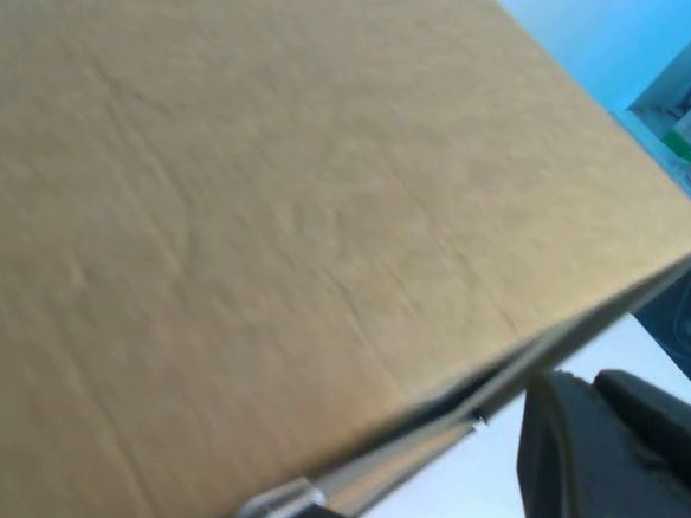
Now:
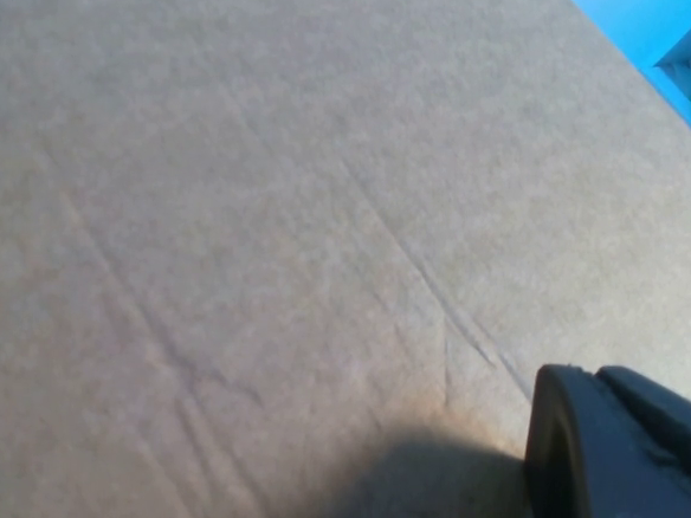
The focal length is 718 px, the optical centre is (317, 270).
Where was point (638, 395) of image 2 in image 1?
on the gripper
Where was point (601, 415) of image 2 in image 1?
on the gripper
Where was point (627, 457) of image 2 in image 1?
on the gripper
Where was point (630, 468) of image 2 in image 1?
on the gripper
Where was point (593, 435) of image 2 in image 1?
on the gripper
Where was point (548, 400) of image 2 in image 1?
on the gripper
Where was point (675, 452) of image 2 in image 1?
on the gripper
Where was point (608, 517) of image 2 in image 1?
on the gripper
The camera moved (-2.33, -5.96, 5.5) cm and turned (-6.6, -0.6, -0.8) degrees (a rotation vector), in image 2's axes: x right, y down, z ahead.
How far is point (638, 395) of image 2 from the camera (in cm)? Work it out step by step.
Match in image 1: it moves with the camera, so can't triangulate
Depth ≈ 10.4 cm
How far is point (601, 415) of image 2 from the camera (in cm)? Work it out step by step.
Match in image 1: it moves with the camera, so can't triangulate
Depth ≈ 9.8 cm
